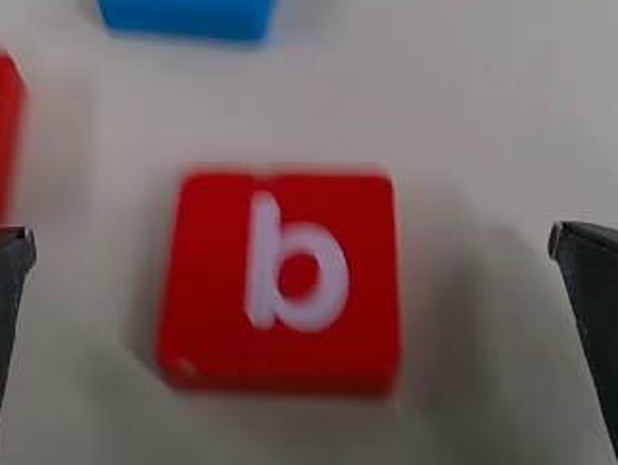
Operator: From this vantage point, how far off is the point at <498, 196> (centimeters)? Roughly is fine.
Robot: 12 centimeters.
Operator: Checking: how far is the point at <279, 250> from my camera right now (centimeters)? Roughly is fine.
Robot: 11 centimeters.
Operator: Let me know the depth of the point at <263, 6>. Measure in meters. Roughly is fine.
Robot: 0.13 meters.
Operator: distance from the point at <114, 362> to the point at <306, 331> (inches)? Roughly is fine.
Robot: 1 inch.
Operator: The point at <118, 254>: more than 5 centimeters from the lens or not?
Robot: Yep.
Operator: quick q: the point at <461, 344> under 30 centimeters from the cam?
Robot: Yep.
